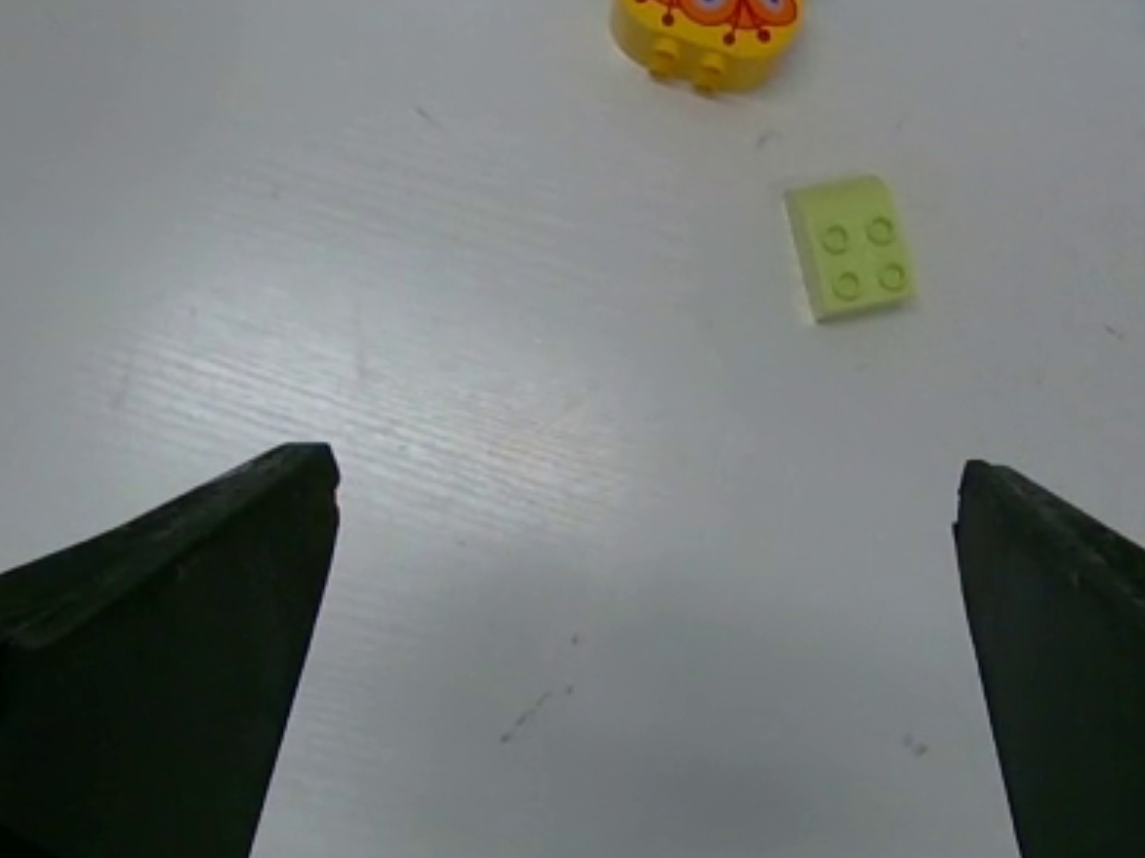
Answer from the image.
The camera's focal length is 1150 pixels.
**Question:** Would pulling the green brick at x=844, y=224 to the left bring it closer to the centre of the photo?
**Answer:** Yes

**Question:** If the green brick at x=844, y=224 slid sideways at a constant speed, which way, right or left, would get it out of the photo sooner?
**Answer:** Right

